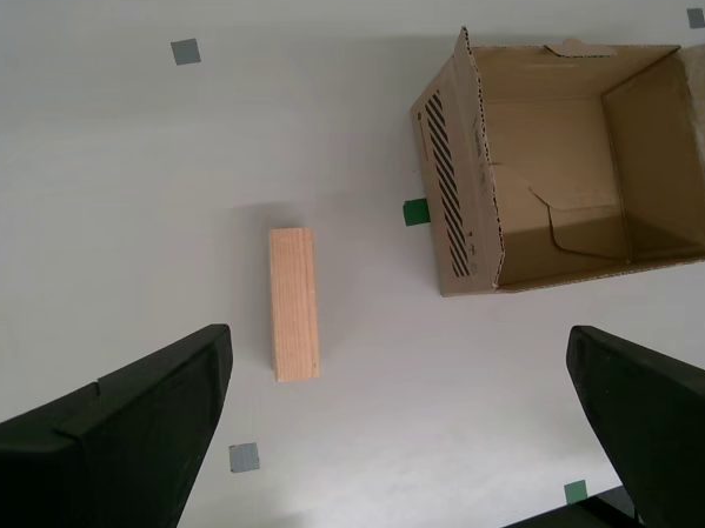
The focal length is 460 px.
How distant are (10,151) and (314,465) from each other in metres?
0.388

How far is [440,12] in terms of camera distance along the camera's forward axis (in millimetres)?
496

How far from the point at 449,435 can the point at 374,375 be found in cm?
9.8

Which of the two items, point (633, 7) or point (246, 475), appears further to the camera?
point (633, 7)

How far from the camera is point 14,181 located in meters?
0.399

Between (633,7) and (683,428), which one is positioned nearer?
(683,428)

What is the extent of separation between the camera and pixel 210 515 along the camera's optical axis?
402mm

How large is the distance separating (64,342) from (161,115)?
0.719 ft

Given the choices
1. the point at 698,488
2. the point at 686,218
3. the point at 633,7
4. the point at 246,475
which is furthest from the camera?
the point at 633,7

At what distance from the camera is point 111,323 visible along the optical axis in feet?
1.320

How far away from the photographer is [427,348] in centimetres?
46.3

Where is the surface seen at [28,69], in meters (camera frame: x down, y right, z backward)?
(-0.172, -0.286, -0.410)

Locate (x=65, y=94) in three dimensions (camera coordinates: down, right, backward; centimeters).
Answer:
(-15.2, -25.7, -41.4)

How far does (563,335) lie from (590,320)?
38 millimetres

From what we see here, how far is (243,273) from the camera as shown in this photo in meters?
0.430

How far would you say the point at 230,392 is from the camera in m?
0.417

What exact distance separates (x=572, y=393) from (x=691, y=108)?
30.2 cm

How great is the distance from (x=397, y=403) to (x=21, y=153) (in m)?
0.408

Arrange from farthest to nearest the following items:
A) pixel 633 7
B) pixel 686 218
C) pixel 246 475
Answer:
1. pixel 633 7
2. pixel 686 218
3. pixel 246 475

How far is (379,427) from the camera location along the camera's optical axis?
1.458ft

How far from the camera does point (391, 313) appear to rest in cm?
45.8

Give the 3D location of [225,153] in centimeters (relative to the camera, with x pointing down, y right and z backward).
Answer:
(-10.4, -12.0, -43.8)
